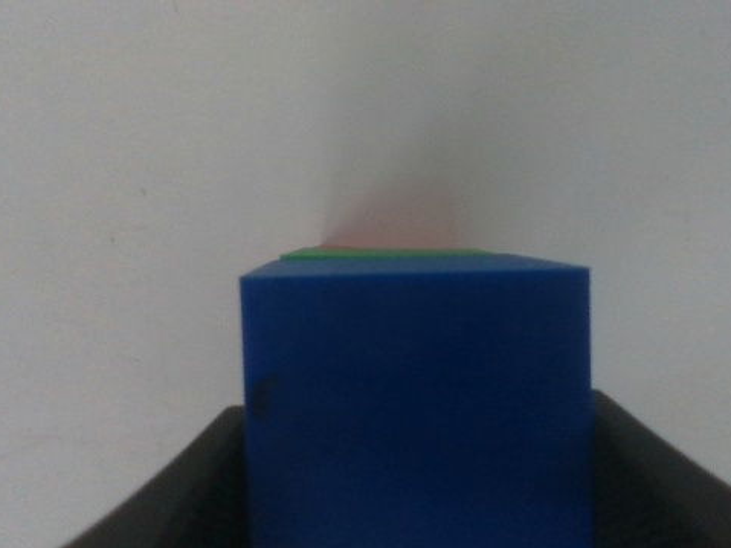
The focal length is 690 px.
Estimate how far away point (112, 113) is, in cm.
24.6
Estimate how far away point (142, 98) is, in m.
0.246
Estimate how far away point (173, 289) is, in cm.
25.0
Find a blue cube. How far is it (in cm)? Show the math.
Pixel: (418, 350)
Endpoints: (246, 399), (589, 399)
Size in the image = 589 - 246 = 343 px
Real size: about 5.2 cm
Distance from the camera = focal length * real size / size in the image = 690 * 5.2 / 343 = 10.5 cm
